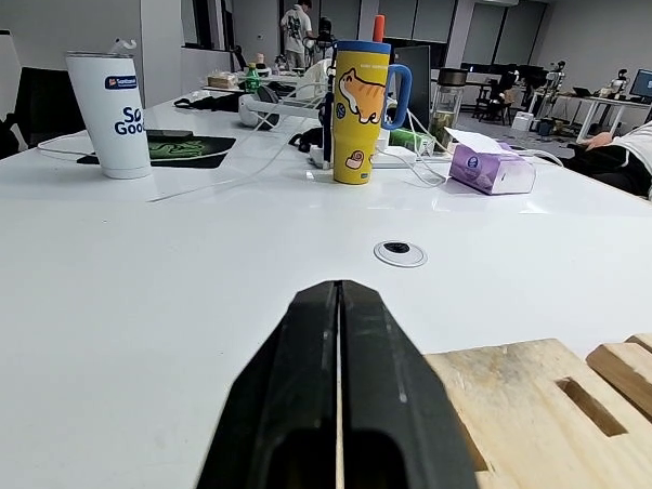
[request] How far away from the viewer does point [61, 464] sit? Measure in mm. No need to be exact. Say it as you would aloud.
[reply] One hundred fifty-three millimetres.
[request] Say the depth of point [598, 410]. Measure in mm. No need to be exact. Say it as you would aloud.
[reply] One hundred sixty-eight millimetres.
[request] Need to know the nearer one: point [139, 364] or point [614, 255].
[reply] Point [139, 364].
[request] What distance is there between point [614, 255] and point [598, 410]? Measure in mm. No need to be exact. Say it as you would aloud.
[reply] Three hundred eight millimetres.
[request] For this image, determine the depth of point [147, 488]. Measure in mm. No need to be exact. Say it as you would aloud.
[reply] One hundred forty-six millimetres.
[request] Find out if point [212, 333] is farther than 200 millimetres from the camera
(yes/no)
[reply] Yes.
